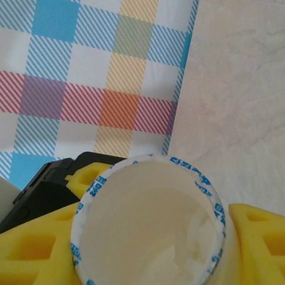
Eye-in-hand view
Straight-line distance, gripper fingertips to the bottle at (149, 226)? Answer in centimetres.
1.5 centimetres.

